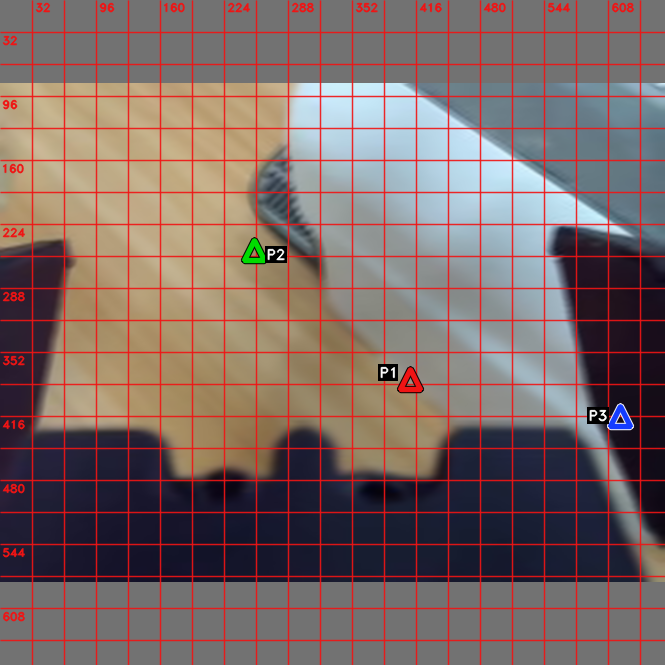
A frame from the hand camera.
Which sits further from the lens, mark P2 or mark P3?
Mark P2 is the more distant one.
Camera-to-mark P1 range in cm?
Close to 40.0 centimeters.
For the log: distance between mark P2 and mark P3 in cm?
I'd say 34.7 centimeters.
